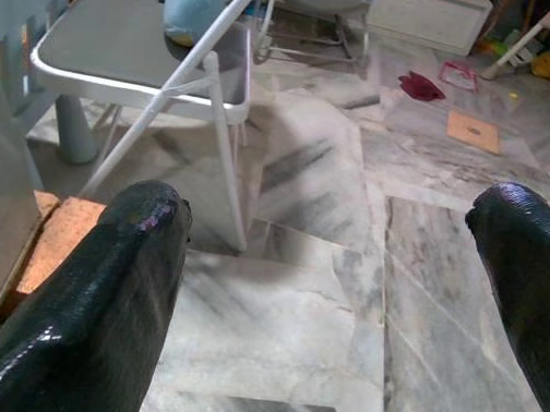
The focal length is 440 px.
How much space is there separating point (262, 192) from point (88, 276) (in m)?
1.167

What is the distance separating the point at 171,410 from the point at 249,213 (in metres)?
0.510

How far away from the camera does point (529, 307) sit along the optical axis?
7.7cm

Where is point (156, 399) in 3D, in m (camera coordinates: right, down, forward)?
(-0.211, 0.347, 0.818)

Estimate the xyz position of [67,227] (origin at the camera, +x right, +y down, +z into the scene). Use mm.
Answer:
(-363, 37, 795)

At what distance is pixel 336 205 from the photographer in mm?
1251

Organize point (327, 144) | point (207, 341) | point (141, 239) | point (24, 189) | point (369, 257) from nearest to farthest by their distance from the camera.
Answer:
point (141, 239)
point (24, 189)
point (207, 341)
point (369, 257)
point (327, 144)

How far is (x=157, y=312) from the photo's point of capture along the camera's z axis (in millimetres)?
84

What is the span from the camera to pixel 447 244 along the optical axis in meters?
1.229

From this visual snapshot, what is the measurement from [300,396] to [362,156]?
2.675ft

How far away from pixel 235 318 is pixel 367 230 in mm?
456

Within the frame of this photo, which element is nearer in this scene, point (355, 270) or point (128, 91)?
point (128, 91)

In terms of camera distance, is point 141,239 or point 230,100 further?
point 230,100

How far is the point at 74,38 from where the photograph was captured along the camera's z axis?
2.725 ft

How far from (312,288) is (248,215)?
0.860ft

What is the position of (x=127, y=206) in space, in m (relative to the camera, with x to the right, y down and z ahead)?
(-0.027, 0.000, 0.084)

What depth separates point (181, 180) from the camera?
120.0cm

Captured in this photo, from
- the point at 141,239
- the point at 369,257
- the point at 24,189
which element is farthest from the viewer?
the point at 369,257

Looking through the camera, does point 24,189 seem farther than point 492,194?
Yes

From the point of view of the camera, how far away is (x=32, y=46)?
807 millimetres

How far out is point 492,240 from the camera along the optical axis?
0.299ft

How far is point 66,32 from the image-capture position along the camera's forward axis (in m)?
0.842

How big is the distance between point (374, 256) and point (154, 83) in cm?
69.3
